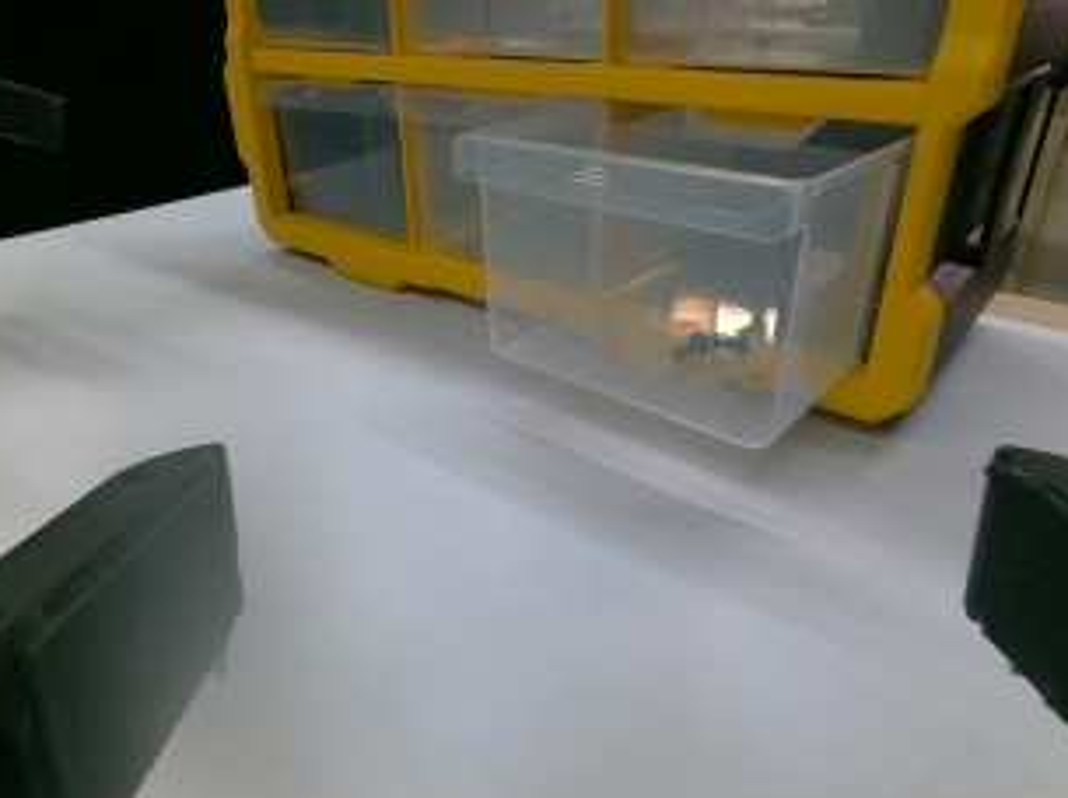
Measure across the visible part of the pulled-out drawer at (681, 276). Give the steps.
Real size ≈ 12.7 cm
Endpoints: (486, 261), (870, 292)
Size in the image = √((870 − 486)² + (292 − 261)²) = 385 px
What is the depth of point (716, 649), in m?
0.191
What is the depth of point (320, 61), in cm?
39.0
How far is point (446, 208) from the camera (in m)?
0.384
